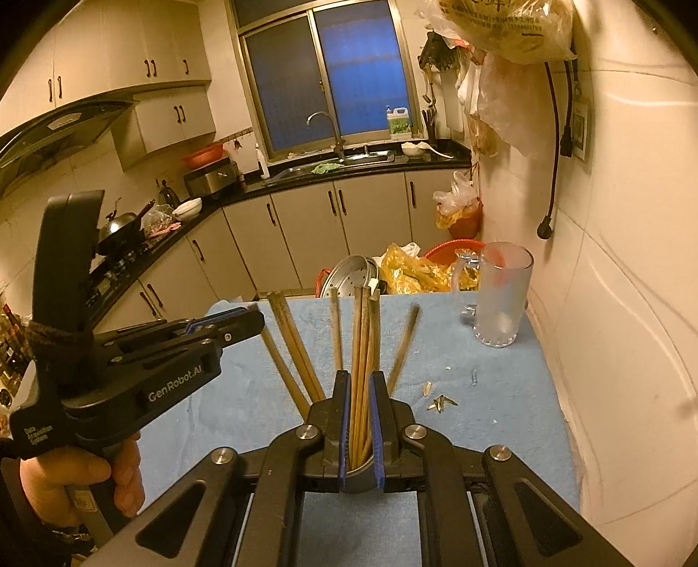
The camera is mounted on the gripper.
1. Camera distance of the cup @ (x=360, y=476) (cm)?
21.2 cm
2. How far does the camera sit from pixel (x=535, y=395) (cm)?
30.0 cm
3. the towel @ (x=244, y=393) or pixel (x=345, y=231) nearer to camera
The towel @ (x=244, y=393)
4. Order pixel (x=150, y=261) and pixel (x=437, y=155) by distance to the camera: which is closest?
Pixel (x=150, y=261)
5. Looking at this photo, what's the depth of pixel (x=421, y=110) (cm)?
147.6 cm
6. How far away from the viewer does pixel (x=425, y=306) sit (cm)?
49.9 cm
